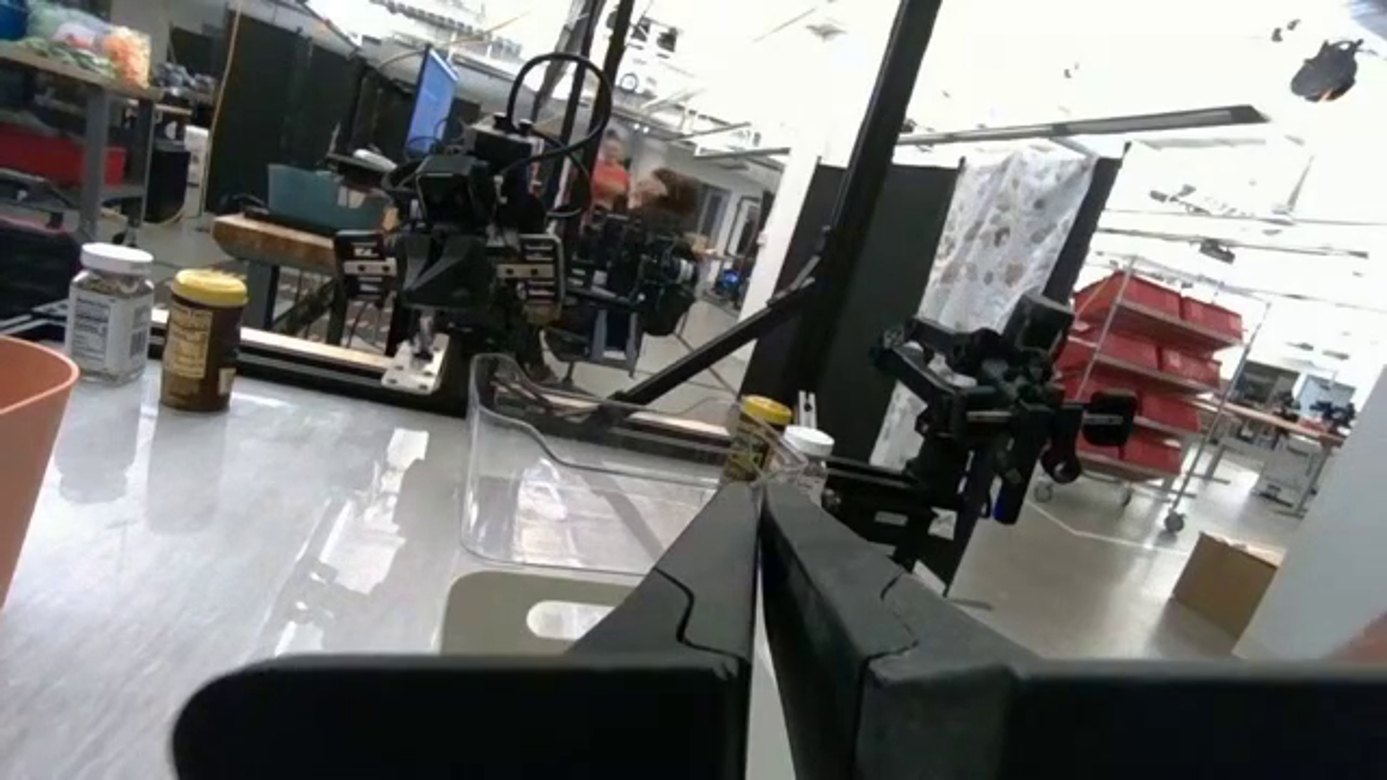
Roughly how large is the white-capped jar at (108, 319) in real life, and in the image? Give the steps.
True size ≈ 11.0 cm
Endpoints: (102, 379), (116, 246)
Size in the image = √((116 − 102)² + (379 − 246)²) = 134 px
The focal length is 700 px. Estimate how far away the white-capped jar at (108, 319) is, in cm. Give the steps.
Distance = focal length × true size / size in the image = 700 × 11.0 / 134 = 57.5 cm
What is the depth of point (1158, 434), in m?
4.017
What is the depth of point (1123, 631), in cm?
279.4
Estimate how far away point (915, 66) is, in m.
0.704
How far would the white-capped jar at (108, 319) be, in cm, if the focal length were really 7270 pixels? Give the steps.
Distance = focal length × true size / size in the image = 7270 × 11.0 / 134 = 596.8 cm
